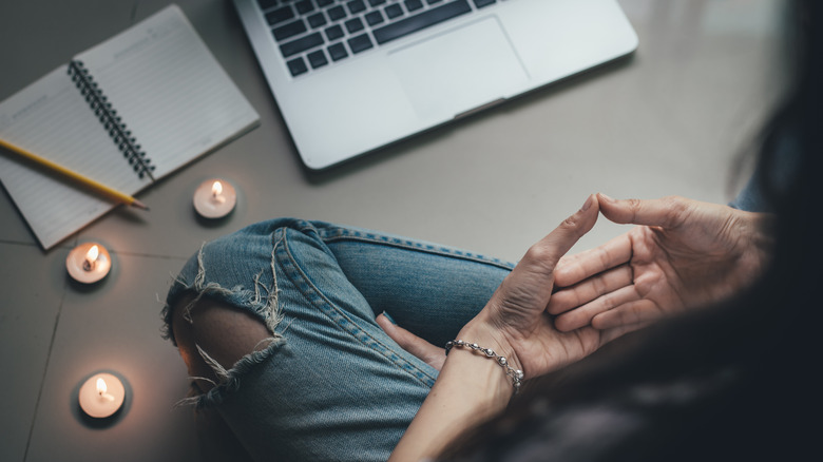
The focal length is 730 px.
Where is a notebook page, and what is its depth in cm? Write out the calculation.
Position in the image: (170, 90)
Endpoints: (117, 35), (221, 142)
Apparent size = √((221 - 117)² + (142 - 35)²) = 149 px
Physical size ≈ 13.6 cm
Depth = focal length · physical size / apparent size = 730 · 13.6 / 149 = 66.6 cm
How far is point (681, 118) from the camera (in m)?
0.675
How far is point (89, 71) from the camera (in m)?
0.661
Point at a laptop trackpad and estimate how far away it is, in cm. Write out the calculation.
Position in the image: (459, 70)
Endpoints: (401, 82), (517, 57)
Apparent size = √((517 - 401)² + (82 - 57)²) = 119 px
Physical size ≈ 10.6 cm
Depth = focal length · physical size / apparent size = 730 · 10.6 / 119 = 65.0 cm
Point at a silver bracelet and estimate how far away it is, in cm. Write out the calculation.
Position in the image: (491, 354)
Endpoints: (448, 341), (522, 379)
Apparent size = √((522 - 448)² + (379 - 341)²) = 83 px
Physical size ≈ 6.0 cm
Depth = focal length · physical size / apparent size = 730 · 6.0 / 83 = 52.8 cm
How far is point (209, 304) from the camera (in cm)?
52.0
